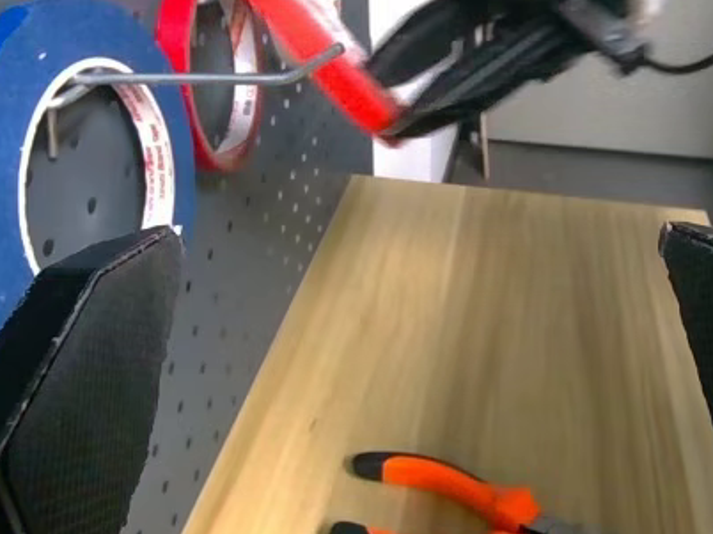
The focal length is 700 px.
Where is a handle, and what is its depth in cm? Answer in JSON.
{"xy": [508, 510], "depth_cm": 31.7}
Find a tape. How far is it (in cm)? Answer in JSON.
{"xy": [188, 27], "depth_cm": 27.3}
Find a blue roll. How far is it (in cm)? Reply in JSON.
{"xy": [38, 41], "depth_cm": 19.2}
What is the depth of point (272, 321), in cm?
42.6
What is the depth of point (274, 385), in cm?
39.8
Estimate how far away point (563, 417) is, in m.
0.372
